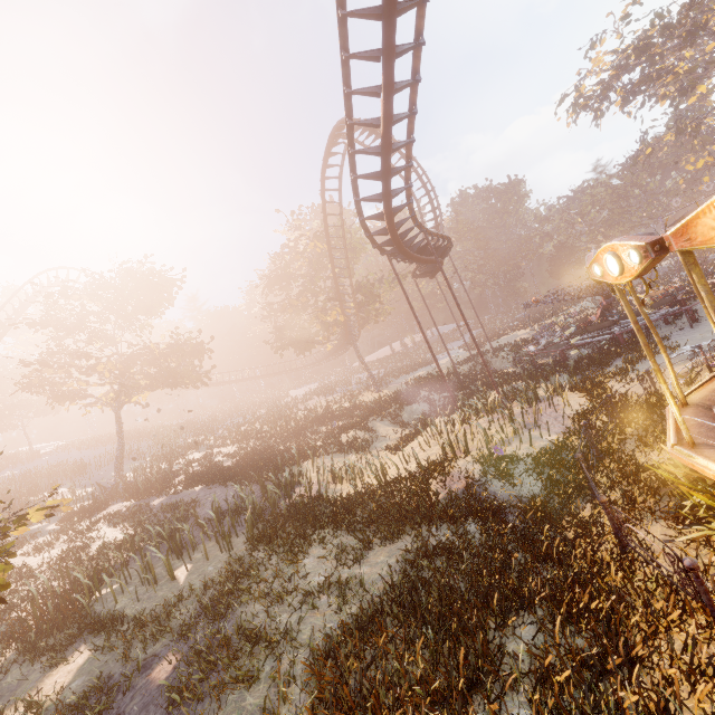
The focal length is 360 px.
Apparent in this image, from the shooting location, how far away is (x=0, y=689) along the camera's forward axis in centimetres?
772

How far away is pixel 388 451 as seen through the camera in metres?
19.2

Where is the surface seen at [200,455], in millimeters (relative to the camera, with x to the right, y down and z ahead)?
(-13076, 8143, 29781)

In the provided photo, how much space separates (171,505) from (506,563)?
54.2 ft

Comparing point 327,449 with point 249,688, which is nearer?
point 249,688

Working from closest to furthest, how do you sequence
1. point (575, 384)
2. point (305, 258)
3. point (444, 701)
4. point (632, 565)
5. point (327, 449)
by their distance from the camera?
point (444, 701) < point (632, 565) < point (575, 384) < point (327, 449) < point (305, 258)

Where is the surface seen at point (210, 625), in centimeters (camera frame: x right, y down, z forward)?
(-312, 569, 760)

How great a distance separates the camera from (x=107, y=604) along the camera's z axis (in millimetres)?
9945

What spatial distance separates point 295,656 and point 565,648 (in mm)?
3949

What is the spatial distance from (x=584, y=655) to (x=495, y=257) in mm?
77452

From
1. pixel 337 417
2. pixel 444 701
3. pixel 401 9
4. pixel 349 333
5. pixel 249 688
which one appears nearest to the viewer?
pixel 444 701

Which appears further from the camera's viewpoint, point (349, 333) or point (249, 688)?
point (349, 333)

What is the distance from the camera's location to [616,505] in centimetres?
806

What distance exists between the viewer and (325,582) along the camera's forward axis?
8.02 m

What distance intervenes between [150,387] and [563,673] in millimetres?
26249

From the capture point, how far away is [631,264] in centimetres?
511

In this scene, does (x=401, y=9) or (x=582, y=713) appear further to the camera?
(x=401, y=9)

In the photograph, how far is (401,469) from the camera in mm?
14039

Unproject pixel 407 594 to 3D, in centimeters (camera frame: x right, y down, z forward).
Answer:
(92, 441, 665)

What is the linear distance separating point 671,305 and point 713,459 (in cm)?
2036

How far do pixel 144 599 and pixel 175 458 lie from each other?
2234 centimetres

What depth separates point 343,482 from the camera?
54.3ft

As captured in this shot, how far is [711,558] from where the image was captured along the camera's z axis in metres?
5.66
